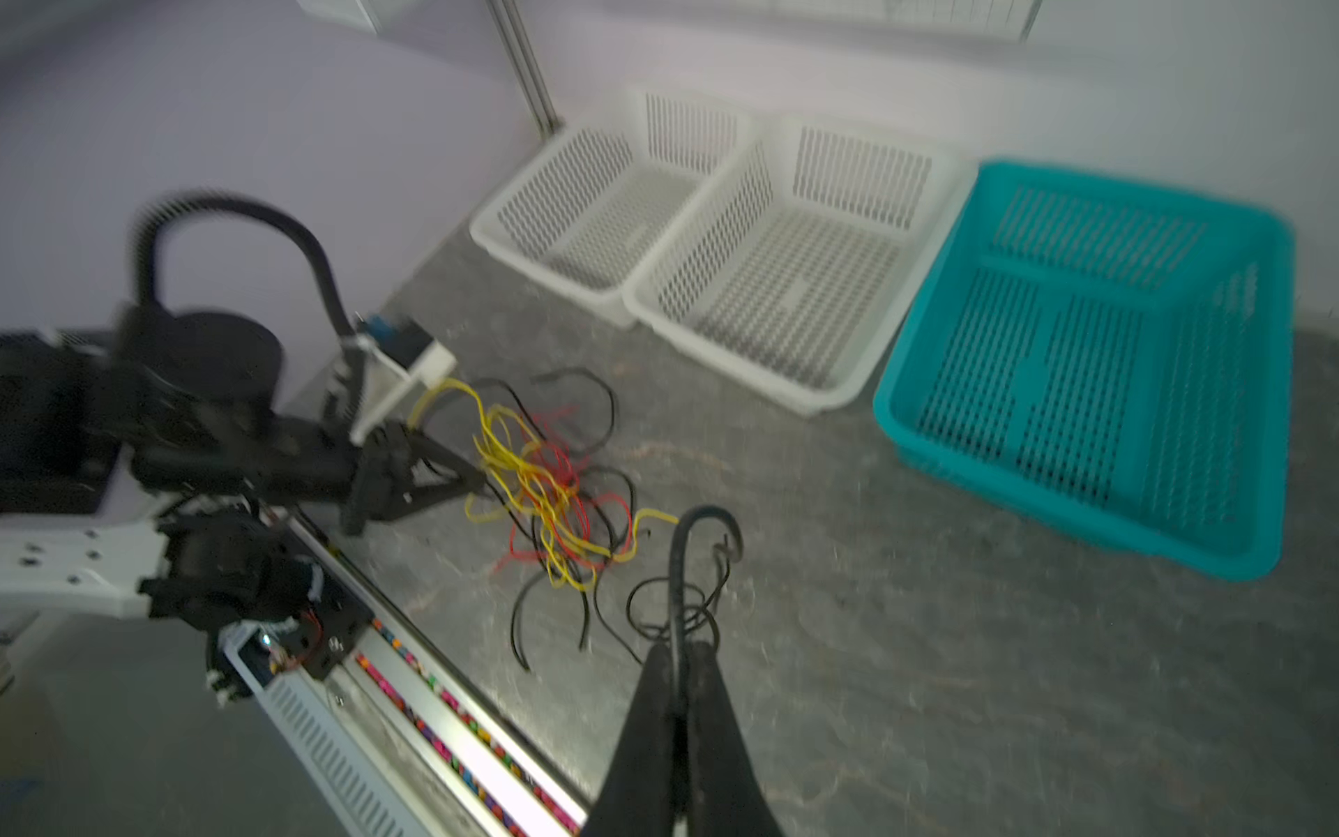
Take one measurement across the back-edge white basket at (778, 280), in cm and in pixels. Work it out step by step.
Real size: about 26.5 cm
Edge pixels: (703, 189), (912, 301)
Size in the image = sqrt((912 - 703)^2 + (301 - 189)^2) = 237 px
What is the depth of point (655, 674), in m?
0.080
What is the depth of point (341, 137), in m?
0.654
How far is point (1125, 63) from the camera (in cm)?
43.7
